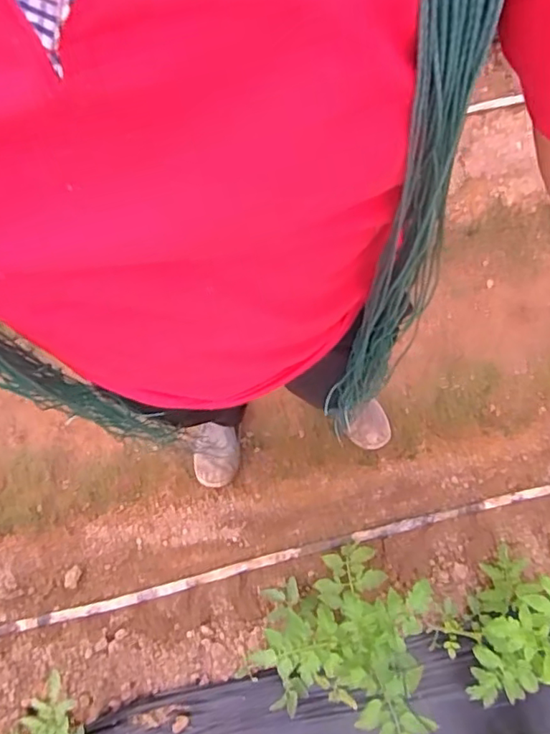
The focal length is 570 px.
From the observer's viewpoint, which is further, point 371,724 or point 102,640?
point 102,640

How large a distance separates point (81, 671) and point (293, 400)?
2.365 ft

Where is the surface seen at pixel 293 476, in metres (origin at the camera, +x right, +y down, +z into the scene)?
(0.041, 0.240, 1.242)

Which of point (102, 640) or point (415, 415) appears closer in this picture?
point (102, 640)

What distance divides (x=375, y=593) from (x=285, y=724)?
368 mm

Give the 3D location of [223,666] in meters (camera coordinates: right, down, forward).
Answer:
(-0.105, 0.611, 1.139)

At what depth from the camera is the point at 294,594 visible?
1127mm

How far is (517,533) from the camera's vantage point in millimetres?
1186

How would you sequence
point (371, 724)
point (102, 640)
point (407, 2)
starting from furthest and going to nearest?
point (102, 640) → point (371, 724) → point (407, 2)

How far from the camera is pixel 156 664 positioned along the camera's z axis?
1.145 metres

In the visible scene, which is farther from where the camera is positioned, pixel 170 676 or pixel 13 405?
pixel 13 405

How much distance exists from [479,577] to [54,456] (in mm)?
968

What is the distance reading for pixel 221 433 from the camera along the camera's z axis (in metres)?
1.241

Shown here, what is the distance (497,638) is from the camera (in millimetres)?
1012

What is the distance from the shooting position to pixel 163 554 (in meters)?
1.149

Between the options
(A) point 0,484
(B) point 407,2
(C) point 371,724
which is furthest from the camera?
(A) point 0,484

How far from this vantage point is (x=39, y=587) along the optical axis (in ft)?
3.700

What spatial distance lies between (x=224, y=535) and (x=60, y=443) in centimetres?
44.6

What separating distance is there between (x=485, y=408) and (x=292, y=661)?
2.334 feet

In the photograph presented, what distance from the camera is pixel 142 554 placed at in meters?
1.155

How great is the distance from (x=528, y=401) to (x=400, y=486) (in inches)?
15.01

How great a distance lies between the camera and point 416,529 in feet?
3.804

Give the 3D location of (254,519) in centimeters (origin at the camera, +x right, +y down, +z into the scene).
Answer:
(-4.1, 31.6, 117.4)
